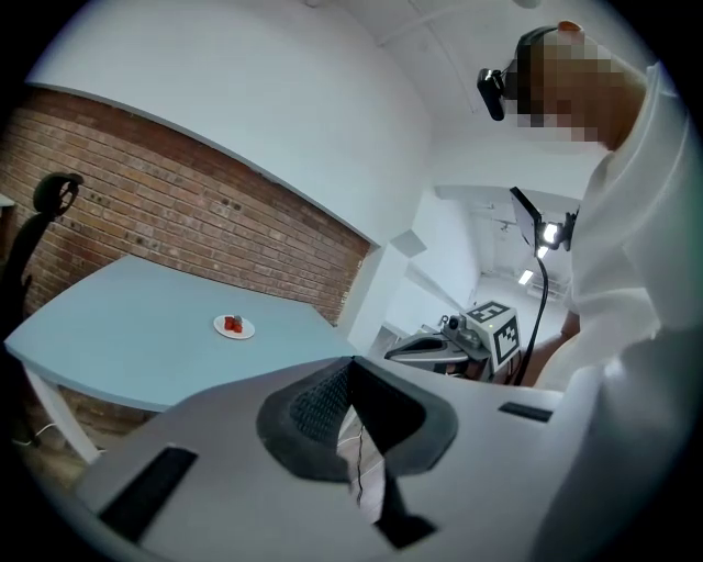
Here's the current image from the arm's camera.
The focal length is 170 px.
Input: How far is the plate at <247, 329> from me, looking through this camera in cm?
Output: The range from the camera to the plate at <247, 329> is 55.3cm.
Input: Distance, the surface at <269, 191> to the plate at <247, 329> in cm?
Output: The segment joining the surface at <269, 191> and the plate at <247, 329> has a length of 77.1cm.
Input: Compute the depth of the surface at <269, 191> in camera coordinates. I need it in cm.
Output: The surface at <269, 191> appears at a camera distance of 85.2cm.
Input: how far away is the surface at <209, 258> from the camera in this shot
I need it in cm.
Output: The surface at <209, 258> is at a depth of 75.2cm.
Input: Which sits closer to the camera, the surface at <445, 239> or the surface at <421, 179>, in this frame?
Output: Looking at the surface at <445, 239> and the surface at <421, 179>, the camera sits closer to the surface at <421, 179>.
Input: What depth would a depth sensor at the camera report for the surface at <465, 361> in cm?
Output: From where the picture was taken, the surface at <465, 361> is about 17.7cm away.
